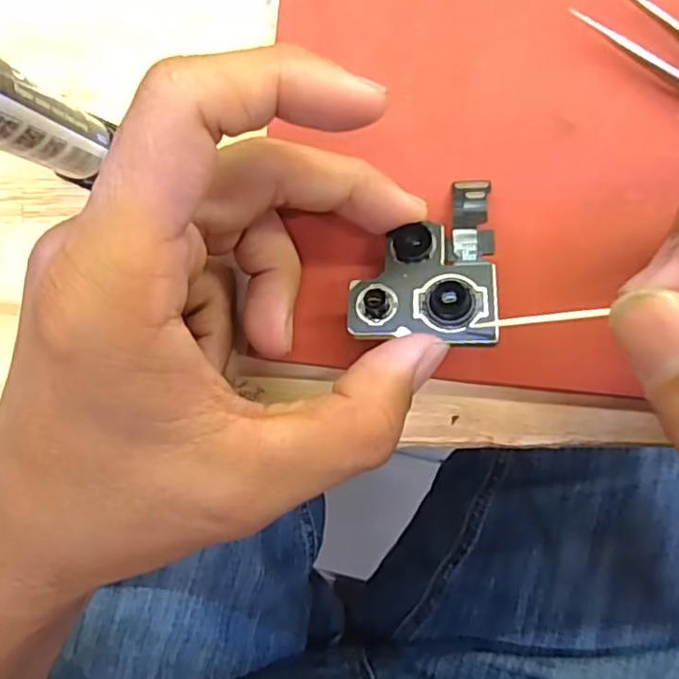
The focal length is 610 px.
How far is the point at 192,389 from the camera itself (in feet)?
0.419

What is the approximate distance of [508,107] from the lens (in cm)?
17.8

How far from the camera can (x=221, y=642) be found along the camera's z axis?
34.5 centimetres

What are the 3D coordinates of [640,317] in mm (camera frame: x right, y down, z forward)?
(61, -5, 128)

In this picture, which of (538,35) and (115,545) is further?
(538,35)

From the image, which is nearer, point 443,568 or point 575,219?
point 575,219

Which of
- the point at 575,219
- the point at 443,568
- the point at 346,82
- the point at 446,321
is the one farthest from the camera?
the point at 443,568

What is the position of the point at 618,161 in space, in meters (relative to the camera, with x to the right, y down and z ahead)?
(0.082, -0.053, 0.180)

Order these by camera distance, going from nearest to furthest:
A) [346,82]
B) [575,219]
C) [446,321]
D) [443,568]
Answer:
1. [346,82]
2. [446,321]
3. [575,219]
4. [443,568]

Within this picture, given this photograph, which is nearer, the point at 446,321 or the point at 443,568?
the point at 446,321

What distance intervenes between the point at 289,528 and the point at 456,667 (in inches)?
4.83

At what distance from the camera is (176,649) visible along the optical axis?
32.8cm

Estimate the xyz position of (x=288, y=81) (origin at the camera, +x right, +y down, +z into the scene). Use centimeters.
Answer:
(-1.0, -5.1, 11.4)

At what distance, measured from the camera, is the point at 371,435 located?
0.459 ft

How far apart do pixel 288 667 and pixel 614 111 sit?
352mm

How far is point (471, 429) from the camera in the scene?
0.649 feet

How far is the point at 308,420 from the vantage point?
13.7 centimetres

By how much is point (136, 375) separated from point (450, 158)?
0.372 ft

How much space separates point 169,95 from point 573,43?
127mm

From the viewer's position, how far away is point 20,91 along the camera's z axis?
116 mm

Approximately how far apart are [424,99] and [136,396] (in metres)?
0.120

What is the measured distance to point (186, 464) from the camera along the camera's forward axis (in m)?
0.131

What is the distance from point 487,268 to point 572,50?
72 mm
